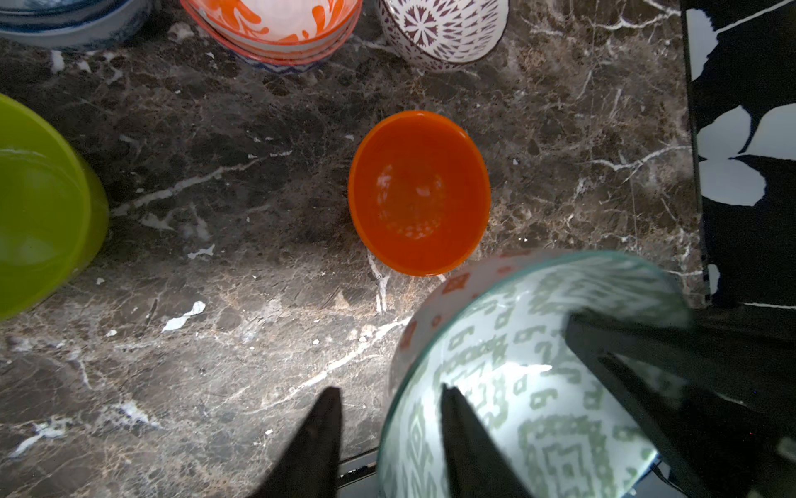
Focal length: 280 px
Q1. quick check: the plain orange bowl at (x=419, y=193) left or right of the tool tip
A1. Looks like right.

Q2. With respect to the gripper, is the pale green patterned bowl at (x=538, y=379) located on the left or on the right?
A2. right

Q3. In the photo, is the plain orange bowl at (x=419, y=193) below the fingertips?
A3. No.

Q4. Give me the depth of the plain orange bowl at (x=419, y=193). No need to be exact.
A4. Somewhere near 24 centimetres.

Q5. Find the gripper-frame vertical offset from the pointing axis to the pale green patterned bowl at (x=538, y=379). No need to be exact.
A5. Move 3 centimetres down.

